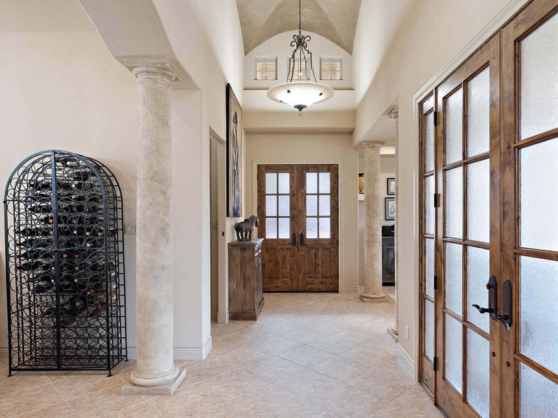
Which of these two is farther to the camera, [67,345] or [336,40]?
[336,40]

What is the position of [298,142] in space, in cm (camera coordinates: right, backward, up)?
(36, -696, 120)

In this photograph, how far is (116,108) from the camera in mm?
3827

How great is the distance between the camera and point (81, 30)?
152 inches

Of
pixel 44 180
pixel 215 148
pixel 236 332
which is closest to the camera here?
pixel 44 180

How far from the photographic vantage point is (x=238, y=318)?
5107 mm

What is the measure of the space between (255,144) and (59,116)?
11.7ft

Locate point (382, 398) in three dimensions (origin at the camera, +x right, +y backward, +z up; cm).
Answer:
(79, -279, -144)

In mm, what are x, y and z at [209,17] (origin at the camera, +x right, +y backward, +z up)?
(-733, -4198, 2046)

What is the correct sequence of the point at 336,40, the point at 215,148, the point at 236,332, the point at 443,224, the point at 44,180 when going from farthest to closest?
1. the point at 336,40
2. the point at 215,148
3. the point at 236,332
4. the point at 44,180
5. the point at 443,224

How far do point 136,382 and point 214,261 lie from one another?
2.37 meters

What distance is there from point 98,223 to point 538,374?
348 centimetres

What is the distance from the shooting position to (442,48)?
2.58m

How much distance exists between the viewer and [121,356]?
370 centimetres

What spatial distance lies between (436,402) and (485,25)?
2.43m

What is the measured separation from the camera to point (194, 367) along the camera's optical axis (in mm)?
3486

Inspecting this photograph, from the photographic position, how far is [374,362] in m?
3.51

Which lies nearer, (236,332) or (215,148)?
(236,332)

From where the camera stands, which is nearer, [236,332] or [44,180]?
[44,180]

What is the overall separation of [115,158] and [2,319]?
195 centimetres

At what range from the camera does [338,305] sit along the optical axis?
5.88 m

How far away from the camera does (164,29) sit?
2788 millimetres

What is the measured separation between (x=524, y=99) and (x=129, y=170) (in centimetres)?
331
